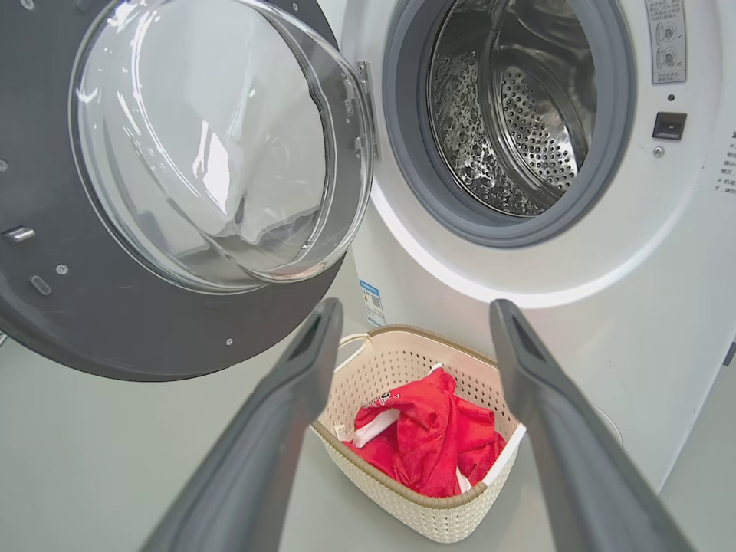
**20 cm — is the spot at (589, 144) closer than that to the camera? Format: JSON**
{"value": false}

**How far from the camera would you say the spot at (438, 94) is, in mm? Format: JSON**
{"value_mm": 463}

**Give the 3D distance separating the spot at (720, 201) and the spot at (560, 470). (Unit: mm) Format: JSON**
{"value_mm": 321}

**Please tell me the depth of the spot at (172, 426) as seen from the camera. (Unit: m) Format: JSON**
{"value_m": 0.664}

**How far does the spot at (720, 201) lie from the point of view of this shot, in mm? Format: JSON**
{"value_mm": 261}

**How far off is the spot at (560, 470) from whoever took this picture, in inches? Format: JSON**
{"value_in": 2.3}

